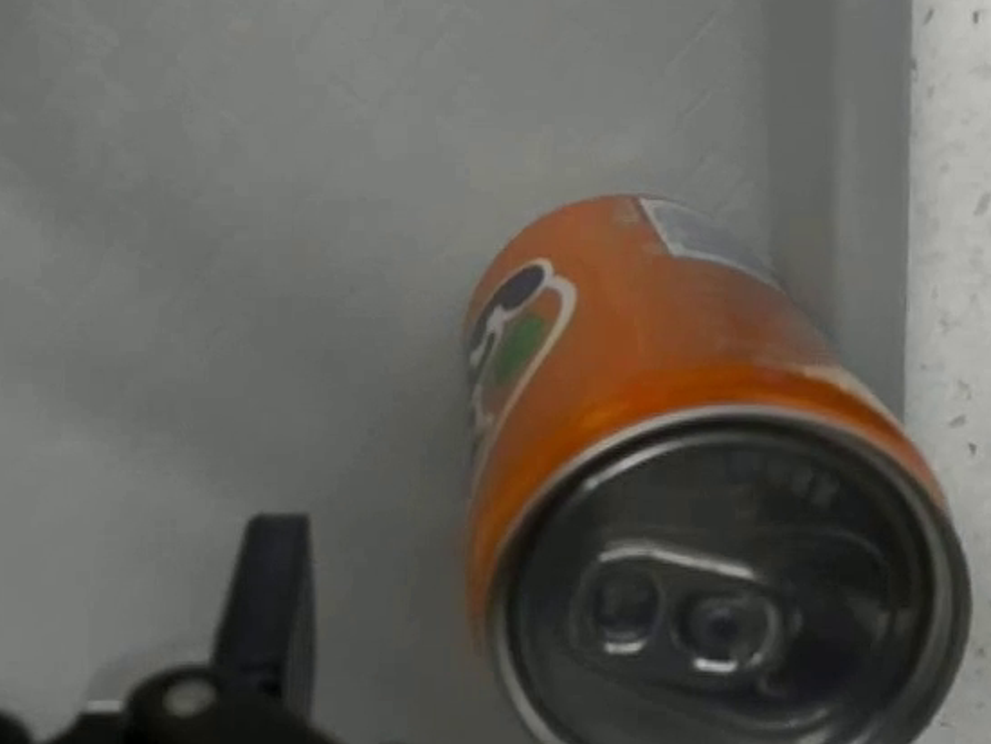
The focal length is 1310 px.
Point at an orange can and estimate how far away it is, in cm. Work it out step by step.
Position in the image: (696, 517)
Endpoints: (501, 681), (845, 371)
Span in pixels = sqrt((845 - 501)^2 + (681 - 371)^2) = 463 px
Actual span ≈ 5.3 cm
Depth = focal length * actual span / span in pixels = 1310 * 5.3 / 463 = 15.0 cm
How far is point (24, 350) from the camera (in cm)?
24.9
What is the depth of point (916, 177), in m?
0.23
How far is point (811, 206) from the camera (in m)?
0.23
